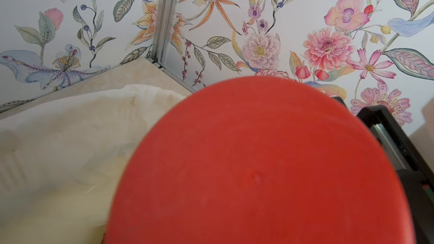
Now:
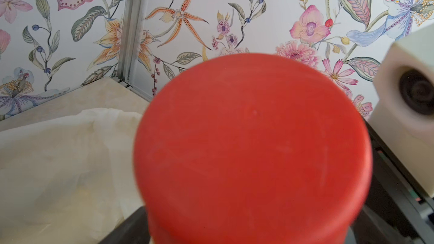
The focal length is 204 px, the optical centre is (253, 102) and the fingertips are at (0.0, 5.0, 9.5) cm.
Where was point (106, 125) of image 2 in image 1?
[146, 100]
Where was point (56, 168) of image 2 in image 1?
[102, 136]
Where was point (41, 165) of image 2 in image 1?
[89, 132]
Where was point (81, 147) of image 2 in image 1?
[123, 119]
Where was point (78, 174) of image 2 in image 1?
[120, 144]
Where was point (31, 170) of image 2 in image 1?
[82, 136]
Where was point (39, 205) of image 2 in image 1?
[88, 167]
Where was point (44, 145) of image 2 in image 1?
[93, 115]
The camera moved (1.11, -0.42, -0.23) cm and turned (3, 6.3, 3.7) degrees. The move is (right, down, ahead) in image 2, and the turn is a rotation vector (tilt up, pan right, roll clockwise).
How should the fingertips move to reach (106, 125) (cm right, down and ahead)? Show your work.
Match in image 1: (146, 100)
Lens distortion: small, but non-square pixels can throw off triangulation
Depth ~ 21.2 cm
Right of the camera ~ -15.3 cm
Down from the camera ~ 2.2 cm
From the fingertips = (right, down, depth) - fingertips = (-15.3, 2.2, 21.2) - (0.0, 5.0, 9.5) = (-15.3, -2.8, 11.7) cm
Between the fingers? no
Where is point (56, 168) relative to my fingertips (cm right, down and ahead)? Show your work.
Match in image 1: (102, 136)
Lens distortion: small
With the camera's turn undone = (102, 136) rotated by (-3, -6.3, -3.7) degrees = (65, 162)
Parallax in x = 65 - 56 = 9 px, too small to triangulate
Depth ~ 20.1 cm
Right of the camera ~ -19.4 cm
Down from the camera ~ 6.1 cm
From the fingertips = (right, down, depth) - fingertips = (-19.4, 6.1, 20.1) - (0.0, 5.0, 9.5) = (-19.4, 1.1, 10.6) cm
Between the fingers? no
